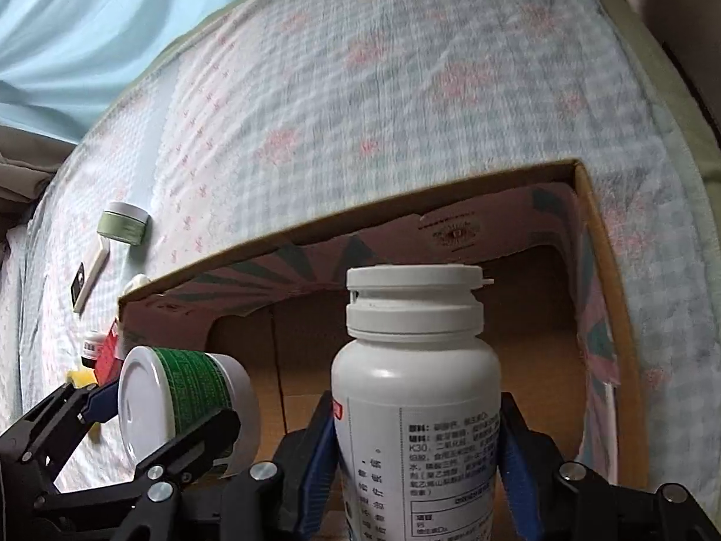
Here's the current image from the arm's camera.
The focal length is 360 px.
If the white pill bottle at (415, 385) and the white lid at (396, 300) were each packed in a box cut exactly to size, which box would the white pill bottle at (415, 385) go into, the bigger box or the smaller box?
A: the smaller box
B: the bigger box
-> B: the bigger box
Suppose a life-size photo of the white lid is scaled to the real-world size of the white pill bottle at (415, 385). Does it get reduced?
A: yes
B: no
-> B: no
Suppose the frame were flipped horizontally; would the white lid then be leftward of the white-lidded jar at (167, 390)?
A: no
B: yes
-> B: yes
If a vertical line is drawn on the image halfway between the white pill bottle at (415, 385) and the white-lidded jar, is the white pill bottle at (415, 385) to its left or right?
A: left
B: right
-> B: right
Which direction should the white-lidded jar be pushed, away from the camera or toward the camera, so it ends up the same distance from the lens as the white pill bottle at (415, 385)?
A: toward the camera
B: away from the camera
-> A: toward the camera
Tearing strips off a print of this image starting at its bottom, which of the white-lidded jar or the white lid is torn away first?
A: the white lid
B: the white-lidded jar
-> B: the white-lidded jar
